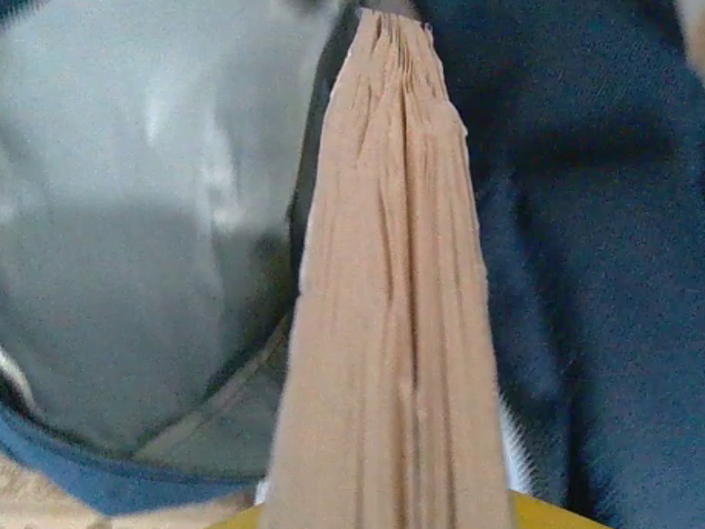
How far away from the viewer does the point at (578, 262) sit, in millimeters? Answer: Estimated at 169 mm.
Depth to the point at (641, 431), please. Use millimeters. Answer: Close to 153 mm.
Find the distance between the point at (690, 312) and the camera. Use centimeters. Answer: Approximately 16.7 cm.
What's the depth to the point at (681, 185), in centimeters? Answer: That's 18.1 cm.
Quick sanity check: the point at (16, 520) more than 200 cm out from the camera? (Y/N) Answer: N
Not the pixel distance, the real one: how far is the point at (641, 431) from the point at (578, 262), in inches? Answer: About 1.9 in.
